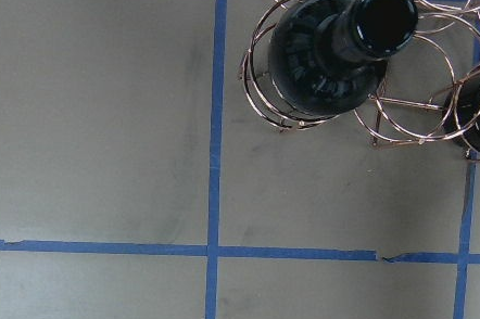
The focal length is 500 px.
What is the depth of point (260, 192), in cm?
46.1
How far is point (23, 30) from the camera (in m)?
0.439
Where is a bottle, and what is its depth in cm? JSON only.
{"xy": [333, 39], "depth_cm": 23.8}
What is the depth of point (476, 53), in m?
0.455
